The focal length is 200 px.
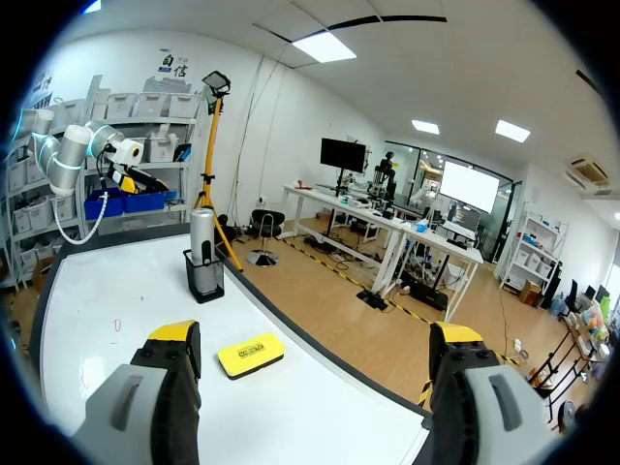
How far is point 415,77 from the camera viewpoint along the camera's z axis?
1934 millimetres

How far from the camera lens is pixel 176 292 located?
1.260ft

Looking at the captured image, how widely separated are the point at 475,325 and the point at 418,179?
440.7 centimetres

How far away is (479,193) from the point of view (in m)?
1.452

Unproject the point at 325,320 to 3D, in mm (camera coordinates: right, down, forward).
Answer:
(77, 647, 1503)

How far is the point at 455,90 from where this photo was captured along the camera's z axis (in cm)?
178.5

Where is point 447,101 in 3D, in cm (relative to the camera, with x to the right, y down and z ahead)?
(211.2, -217.8, 220.6)

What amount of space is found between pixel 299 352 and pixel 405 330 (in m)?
1.511

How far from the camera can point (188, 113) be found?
133.0cm

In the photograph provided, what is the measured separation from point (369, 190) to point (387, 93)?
1846mm

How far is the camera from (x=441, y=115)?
2.803 m

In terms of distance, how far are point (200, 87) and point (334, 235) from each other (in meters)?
2.929

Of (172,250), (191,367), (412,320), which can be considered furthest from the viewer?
(412,320)

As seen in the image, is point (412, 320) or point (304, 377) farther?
point (412, 320)

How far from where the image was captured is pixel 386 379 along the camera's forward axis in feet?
3.332

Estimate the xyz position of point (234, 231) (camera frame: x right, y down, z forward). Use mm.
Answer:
(-931, -73, 2244)

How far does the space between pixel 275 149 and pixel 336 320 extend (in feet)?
8.205

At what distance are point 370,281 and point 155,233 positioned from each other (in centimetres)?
207.9

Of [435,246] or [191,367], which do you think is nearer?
[191,367]

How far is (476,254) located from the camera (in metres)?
1.402

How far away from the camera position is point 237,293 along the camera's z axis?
0.449 metres

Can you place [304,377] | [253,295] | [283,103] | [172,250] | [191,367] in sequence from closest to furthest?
[191,367], [304,377], [253,295], [172,250], [283,103]

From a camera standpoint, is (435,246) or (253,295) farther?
(435,246)
